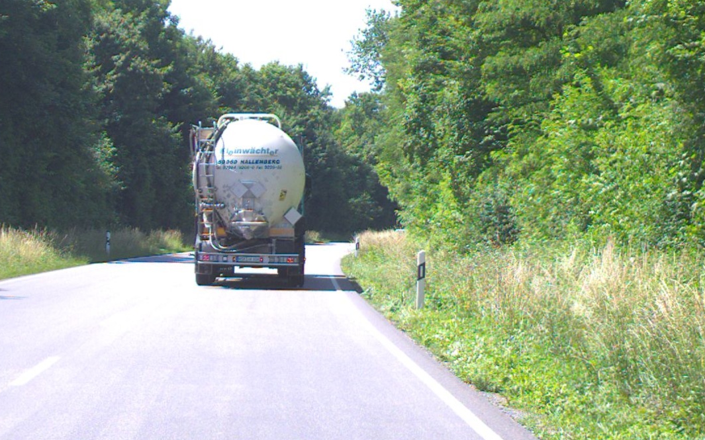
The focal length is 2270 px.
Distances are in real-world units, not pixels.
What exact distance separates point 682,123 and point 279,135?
48.2 ft

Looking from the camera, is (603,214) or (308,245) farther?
(308,245)

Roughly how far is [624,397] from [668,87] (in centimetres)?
2134

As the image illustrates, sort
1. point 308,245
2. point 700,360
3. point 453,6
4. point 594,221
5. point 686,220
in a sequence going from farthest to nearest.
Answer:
point 453,6, point 308,245, point 594,221, point 686,220, point 700,360

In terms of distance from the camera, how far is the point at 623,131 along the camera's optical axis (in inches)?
1497

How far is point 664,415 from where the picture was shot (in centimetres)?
1641

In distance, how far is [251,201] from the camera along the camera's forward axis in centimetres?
4947

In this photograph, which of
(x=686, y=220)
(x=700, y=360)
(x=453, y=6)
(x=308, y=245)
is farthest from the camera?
(x=453, y=6)

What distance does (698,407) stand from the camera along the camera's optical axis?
1617cm

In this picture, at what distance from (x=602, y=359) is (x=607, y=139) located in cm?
2169

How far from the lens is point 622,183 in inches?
1519

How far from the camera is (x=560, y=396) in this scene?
61.8 feet

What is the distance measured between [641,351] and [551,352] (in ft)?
16.6

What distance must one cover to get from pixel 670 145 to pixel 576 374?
15709 mm

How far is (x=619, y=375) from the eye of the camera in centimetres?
2032

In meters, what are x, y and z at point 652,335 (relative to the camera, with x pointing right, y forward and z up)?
(2.26, 17.12, -0.86)

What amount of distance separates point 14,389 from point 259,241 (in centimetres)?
3022

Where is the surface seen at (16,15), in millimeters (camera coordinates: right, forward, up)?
(-11547, 77727, 6973)

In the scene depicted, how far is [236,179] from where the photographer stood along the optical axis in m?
49.5

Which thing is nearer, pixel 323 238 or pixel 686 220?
pixel 686 220

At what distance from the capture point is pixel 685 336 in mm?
17583

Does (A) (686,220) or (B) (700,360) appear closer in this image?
(B) (700,360)

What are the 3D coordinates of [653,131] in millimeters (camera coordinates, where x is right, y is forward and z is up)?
(4965, 37637, 1455)
